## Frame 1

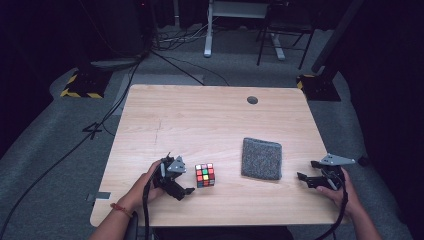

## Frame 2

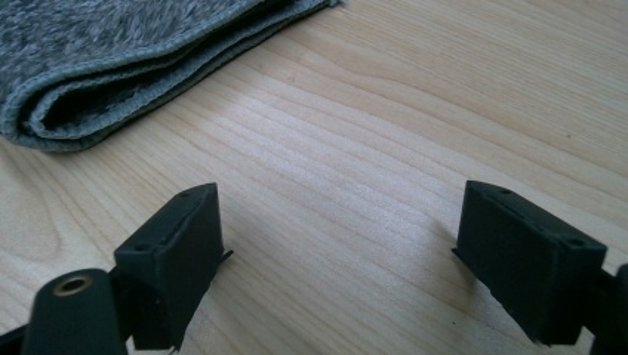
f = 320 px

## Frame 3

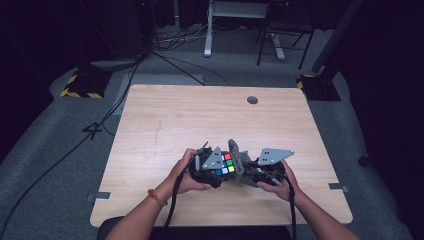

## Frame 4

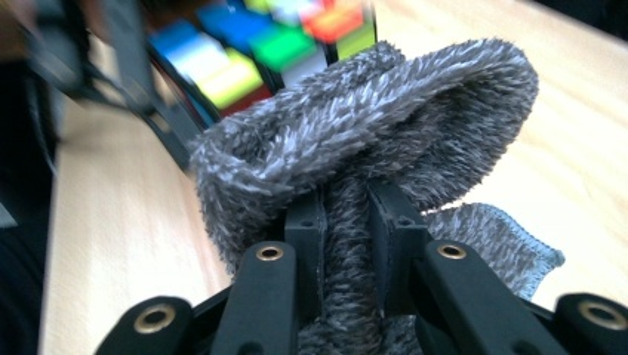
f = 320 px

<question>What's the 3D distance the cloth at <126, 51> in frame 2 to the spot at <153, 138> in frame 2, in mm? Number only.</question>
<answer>36</answer>
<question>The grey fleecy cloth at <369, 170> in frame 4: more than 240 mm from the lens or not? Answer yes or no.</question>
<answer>no</answer>
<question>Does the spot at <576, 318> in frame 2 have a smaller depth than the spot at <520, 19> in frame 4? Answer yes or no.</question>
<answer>yes</answer>
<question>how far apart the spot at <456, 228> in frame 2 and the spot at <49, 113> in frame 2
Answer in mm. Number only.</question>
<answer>155</answer>
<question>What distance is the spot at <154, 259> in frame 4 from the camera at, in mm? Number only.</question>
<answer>193</answer>
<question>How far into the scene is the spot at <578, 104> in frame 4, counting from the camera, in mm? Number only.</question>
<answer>302</answer>
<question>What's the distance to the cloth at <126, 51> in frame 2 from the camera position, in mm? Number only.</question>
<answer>127</answer>
